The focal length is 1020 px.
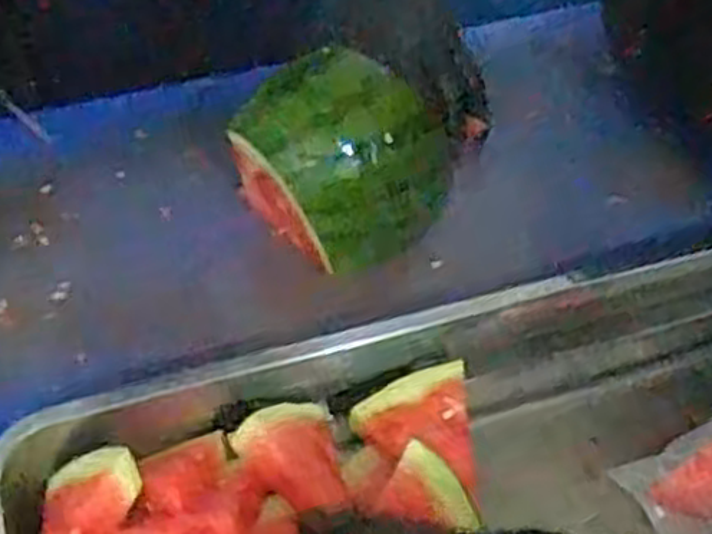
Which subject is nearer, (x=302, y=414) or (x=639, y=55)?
(x=302, y=414)

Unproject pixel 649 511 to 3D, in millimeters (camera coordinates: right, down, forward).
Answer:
(160, 133, 557)

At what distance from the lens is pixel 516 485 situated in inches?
23.51

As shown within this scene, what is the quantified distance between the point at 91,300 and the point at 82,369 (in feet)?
0.181

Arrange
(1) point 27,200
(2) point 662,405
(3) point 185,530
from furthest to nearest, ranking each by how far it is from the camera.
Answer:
(1) point 27,200 → (2) point 662,405 → (3) point 185,530

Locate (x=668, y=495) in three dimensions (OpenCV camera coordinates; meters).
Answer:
(0.169, 0.124, 0.553)

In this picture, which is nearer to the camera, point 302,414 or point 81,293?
point 302,414

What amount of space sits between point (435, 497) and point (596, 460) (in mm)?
137

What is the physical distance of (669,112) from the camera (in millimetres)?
748

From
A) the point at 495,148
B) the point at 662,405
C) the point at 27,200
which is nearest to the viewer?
the point at 662,405

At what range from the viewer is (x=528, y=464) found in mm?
607

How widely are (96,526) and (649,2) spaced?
538 millimetres

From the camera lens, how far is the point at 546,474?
602 mm

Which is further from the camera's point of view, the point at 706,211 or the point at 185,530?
the point at 706,211

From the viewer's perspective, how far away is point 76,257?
66.3 centimetres

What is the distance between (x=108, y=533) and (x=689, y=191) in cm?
47.1

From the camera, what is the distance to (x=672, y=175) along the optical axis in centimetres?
74.5

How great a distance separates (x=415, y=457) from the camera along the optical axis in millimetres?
532

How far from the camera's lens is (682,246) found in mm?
737

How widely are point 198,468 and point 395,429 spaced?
110 mm

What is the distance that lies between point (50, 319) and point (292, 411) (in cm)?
17.9

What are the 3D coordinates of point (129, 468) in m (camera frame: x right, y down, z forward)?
(-0.116, 0.103, 0.519)

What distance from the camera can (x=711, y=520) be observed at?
541 millimetres
